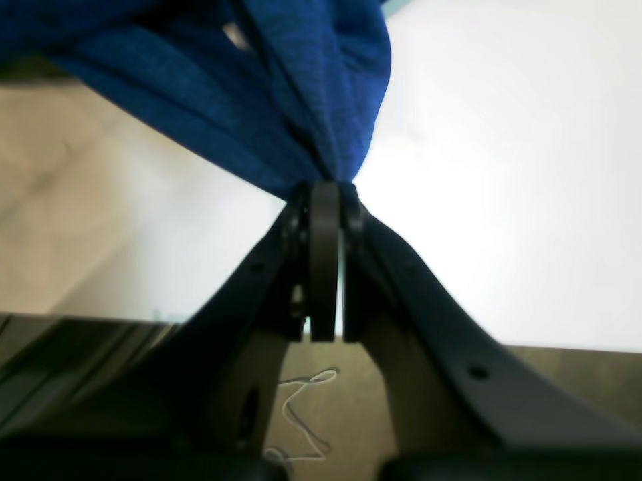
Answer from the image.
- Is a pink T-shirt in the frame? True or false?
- false
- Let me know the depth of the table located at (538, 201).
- 7.9 inches
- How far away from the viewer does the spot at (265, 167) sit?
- 6.1 inches
